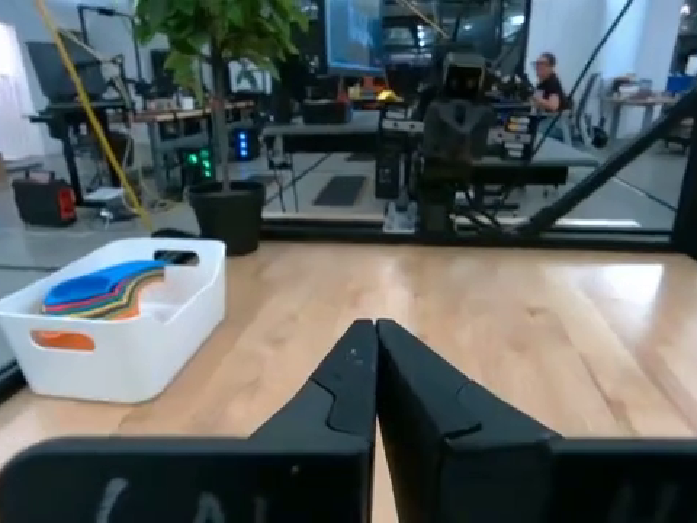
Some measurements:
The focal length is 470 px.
distance camera to the spot at (176, 153) ... 578 centimetres
the spot at (372, 116) / the spot at (3, 185) distance ... 540 centimetres
depth of the spot at (427, 406) ... 7 centimetres
the spot at (3, 57) depth ... 482 centimetres
the spot at (3, 185) z-depth ... 503 centimetres
